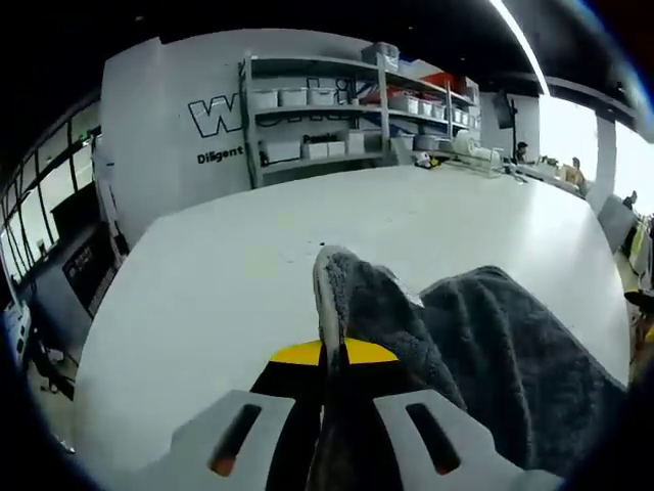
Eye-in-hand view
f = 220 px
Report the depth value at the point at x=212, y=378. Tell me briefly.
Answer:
I'd estimate 16 cm.
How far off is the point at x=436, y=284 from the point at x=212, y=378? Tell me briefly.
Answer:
I get 25 cm.
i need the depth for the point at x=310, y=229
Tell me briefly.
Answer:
That's 45 cm.
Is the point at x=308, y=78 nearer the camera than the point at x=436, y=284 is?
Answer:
Nope.
